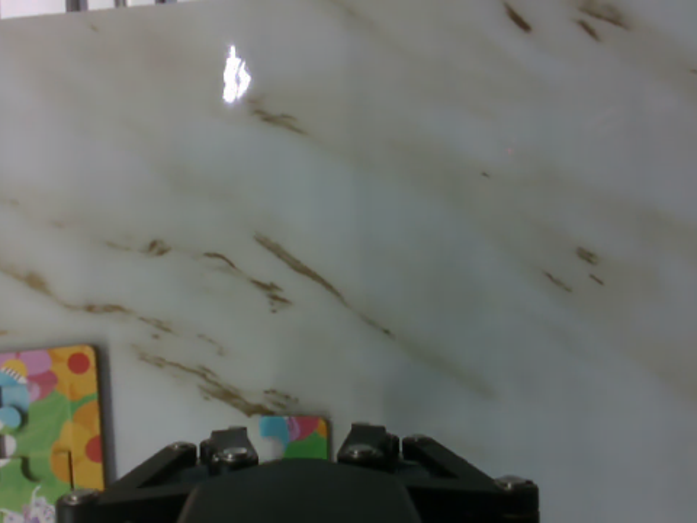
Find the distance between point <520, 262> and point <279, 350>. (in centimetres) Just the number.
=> 11.1
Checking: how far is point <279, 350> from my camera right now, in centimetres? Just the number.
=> 28.2
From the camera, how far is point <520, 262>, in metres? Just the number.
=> 0.289
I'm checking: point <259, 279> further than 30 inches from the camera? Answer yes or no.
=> No
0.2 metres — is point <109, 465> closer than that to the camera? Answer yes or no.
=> No
